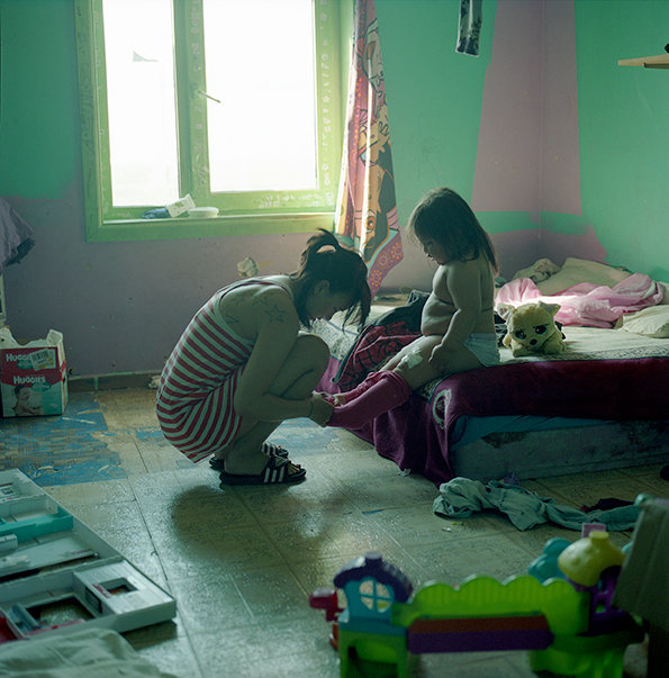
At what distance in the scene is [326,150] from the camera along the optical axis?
4395 millimetres

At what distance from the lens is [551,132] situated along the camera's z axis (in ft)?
14.7

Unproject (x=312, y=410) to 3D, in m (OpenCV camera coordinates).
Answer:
(-0.07, 0.22, 2.51)

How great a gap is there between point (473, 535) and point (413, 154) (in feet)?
8.59

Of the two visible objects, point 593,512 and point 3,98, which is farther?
point 3,98

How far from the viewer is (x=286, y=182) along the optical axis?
14.4ft

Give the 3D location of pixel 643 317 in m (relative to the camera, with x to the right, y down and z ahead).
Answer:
(1.24, -0.09, 3.34)

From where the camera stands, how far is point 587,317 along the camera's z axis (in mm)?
3541

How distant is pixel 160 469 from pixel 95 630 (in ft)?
3.90

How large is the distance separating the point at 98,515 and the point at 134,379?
1.74 m

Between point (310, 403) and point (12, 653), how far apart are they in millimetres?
1213

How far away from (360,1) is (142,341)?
6.37ft

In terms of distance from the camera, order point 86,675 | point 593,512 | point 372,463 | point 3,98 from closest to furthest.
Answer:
point 86,675, point 593,512, point 372,463, point 3,98

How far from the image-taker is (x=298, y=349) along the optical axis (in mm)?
2494

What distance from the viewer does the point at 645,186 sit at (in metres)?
3.88

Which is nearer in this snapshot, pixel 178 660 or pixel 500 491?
pixel 178 660

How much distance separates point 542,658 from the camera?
157cm

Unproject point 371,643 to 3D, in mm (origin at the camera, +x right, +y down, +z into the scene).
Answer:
(66, 539, 1475)

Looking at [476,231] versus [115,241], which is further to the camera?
[115,241]

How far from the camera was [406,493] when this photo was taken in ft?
8.29

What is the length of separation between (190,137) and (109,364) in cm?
118

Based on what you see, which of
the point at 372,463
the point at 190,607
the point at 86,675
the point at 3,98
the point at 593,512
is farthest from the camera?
the point at 3,98

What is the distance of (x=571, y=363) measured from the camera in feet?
8.82
